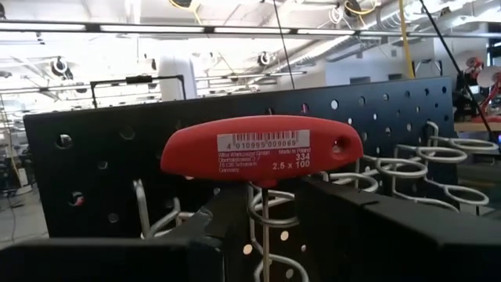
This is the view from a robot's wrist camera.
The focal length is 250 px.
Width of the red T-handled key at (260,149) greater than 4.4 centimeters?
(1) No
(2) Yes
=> (1) No
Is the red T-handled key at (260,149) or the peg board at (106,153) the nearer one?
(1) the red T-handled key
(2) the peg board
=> (1) the red T-handled key
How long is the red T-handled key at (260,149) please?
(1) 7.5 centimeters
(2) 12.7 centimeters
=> (1) 7.5 centimeters
